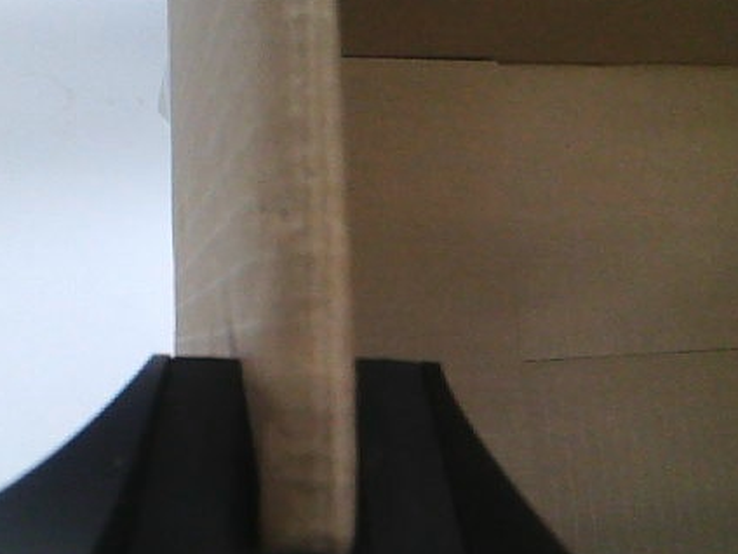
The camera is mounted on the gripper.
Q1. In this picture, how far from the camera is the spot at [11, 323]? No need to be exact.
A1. 16 inches

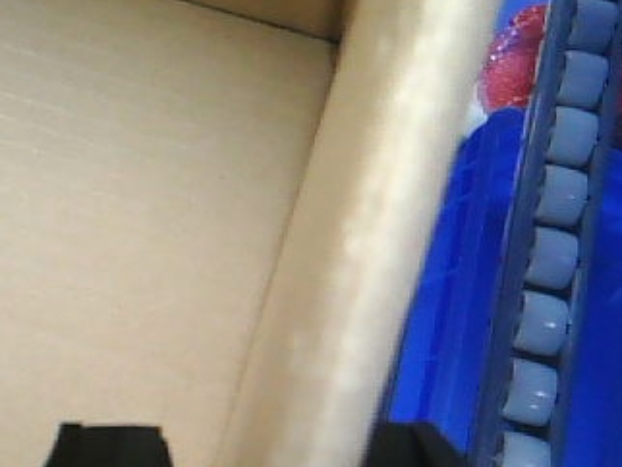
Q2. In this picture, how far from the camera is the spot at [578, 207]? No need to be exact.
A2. 19 inches

